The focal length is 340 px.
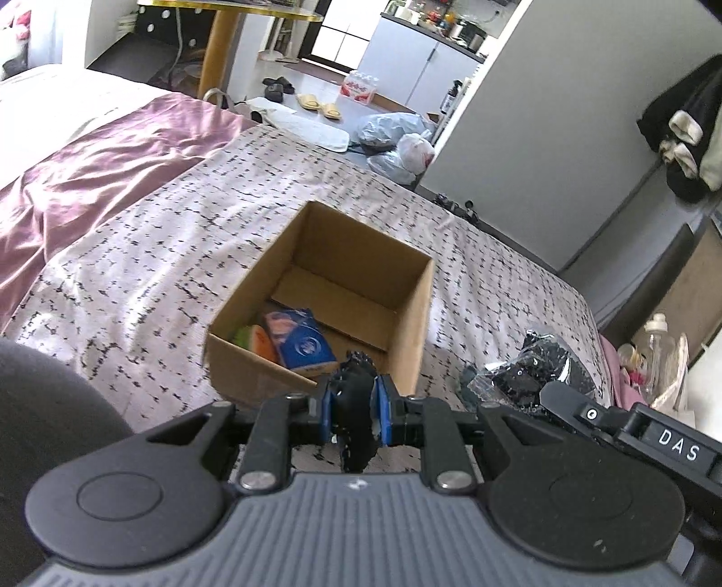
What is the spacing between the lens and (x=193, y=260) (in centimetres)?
34.1

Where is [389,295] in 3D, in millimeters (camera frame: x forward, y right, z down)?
(383, 37, -8)

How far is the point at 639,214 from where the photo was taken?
3.475 ft

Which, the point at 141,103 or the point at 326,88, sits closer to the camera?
the point at 141,103

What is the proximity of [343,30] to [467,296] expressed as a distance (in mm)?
2988

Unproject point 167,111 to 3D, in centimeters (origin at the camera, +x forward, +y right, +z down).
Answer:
(52.2, -38.6, -38.9)

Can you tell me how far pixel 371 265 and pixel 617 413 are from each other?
0.957 feet

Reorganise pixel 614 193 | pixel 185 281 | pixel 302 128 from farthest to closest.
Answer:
pixel 302 128, pixel 614 193, pixel 185 281

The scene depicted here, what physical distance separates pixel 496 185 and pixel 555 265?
1.839 ft

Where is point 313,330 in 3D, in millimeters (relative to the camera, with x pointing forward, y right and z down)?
(312, -41, 26)

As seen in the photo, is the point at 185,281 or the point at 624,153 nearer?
the point at 185,281

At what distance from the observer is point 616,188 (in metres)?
1.161

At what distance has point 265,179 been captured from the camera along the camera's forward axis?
506 millimetres

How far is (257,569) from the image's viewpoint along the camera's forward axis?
37 mm

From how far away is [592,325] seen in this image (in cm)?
59.1

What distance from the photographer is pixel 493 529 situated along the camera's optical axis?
0.147ft

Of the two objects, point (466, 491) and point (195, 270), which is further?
point (195, 270)

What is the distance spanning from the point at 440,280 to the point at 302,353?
27.7 cm

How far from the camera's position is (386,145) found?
59.93 inches

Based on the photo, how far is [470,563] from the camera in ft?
0.124

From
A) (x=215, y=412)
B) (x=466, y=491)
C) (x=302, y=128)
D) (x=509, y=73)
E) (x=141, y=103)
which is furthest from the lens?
(x=302, y=128)

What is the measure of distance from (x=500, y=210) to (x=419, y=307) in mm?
1393

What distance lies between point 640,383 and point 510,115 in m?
1.136
